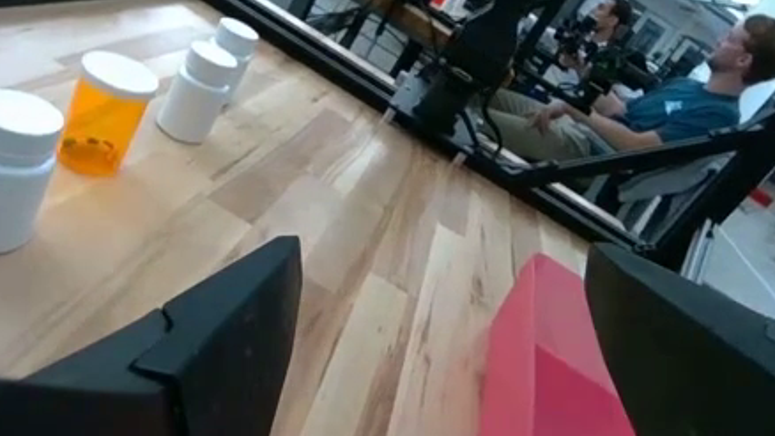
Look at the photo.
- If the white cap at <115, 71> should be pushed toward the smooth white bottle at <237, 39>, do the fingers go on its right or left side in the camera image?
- Left
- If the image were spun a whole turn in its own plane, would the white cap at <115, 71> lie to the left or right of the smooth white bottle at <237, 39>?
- Left
